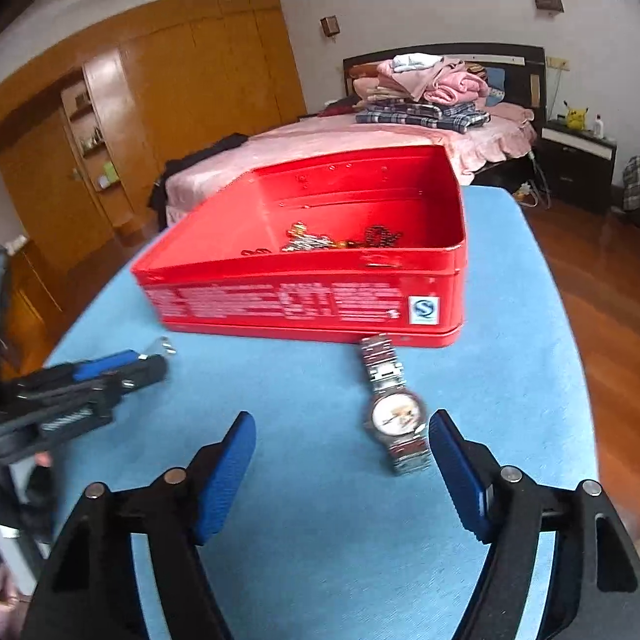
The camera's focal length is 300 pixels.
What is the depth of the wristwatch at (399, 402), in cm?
14.7
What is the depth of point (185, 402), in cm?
18.3
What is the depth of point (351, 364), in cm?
18.1
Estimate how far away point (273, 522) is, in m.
0.122
